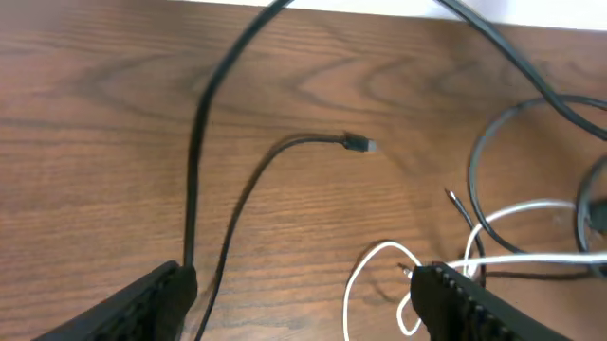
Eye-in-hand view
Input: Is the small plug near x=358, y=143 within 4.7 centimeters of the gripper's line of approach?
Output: No
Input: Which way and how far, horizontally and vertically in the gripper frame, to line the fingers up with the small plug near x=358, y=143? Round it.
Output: Go 6 centimeters right and 5 centimeters down.
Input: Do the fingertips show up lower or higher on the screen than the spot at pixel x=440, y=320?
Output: In the picture, the fingertips appear higher than the spot at pixel x=440, y=320.
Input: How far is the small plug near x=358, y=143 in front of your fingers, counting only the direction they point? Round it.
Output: 26 centimeters along the approach axis.
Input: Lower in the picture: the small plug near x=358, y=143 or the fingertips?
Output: In the picture, the fingertips appear lower than the small plug near x=358, y=143.
